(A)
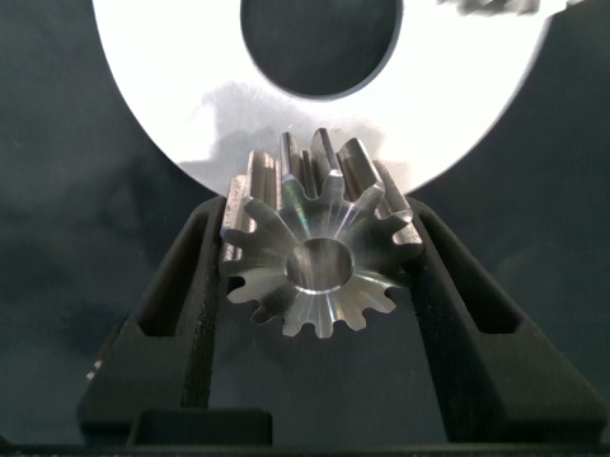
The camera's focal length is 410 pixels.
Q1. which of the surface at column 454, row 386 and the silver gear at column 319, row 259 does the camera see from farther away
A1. The silver gear at column 319, row 259

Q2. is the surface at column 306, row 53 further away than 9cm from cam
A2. Yep

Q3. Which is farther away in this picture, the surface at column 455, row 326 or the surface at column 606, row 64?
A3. The surface at column 606, row 64

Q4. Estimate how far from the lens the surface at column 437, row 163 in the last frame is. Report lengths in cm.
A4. 14.7cm

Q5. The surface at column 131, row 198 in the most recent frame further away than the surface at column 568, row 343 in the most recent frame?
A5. Nope

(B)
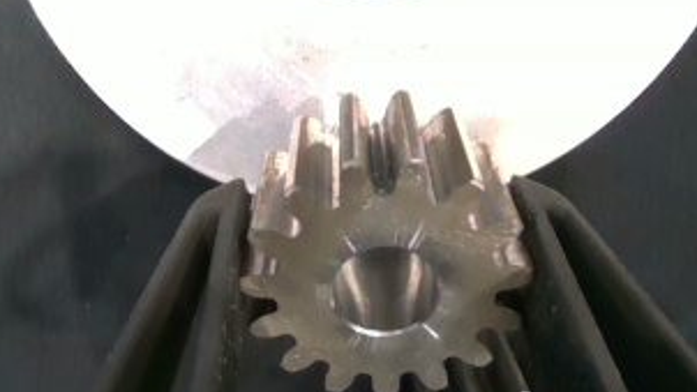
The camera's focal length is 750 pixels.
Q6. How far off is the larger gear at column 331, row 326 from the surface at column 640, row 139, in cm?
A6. 8.4cm

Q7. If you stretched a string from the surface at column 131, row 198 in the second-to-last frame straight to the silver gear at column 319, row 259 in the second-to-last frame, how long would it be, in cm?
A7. 8.9cm

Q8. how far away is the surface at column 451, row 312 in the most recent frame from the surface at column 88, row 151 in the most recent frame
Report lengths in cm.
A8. 8.7cm

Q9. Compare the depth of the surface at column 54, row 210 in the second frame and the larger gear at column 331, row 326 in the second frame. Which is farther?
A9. The surface at column 54, row 210 in the second frame

